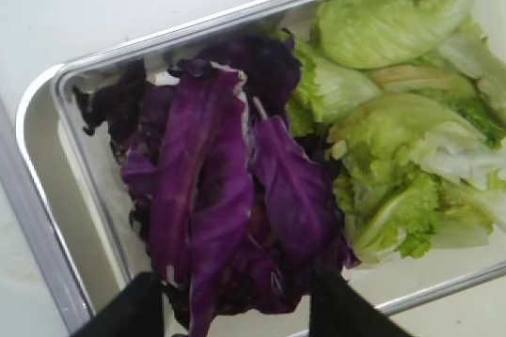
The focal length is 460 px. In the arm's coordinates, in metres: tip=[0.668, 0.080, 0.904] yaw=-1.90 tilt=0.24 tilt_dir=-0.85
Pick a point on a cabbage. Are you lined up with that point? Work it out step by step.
Cabbage: at (363, 32)
Going straight down, the gripper lands at: (212, 233)
Offset right in the image ≈ 0.063 m
Offset up in the image ≈ 0.083 m
Image right, in the arm's axes = (cos(yaw), sin(yaw)) = (cos(-1.90), sin(-1.90)) = (-0.323, -0.946)
Image up, in the arm's axes = (-sin(yaw), cos(yaw)) = (0.946, -0.323)
Move = offset right × image right + offset up × image up = 0.063 × (-0.323, -0.946) + 0.083 × (0.946, -0.323) = (0.058, -0.086) m
New position = tip + move = (0.668, 0.080) + (0.058, -0.086) = (0.726, -0.006) m
Distance to move = √(0.058² + (-0.086)²) = 0.104 m
Lined up (within 0.02 m)? 0.104 ≥ 0.02, so no
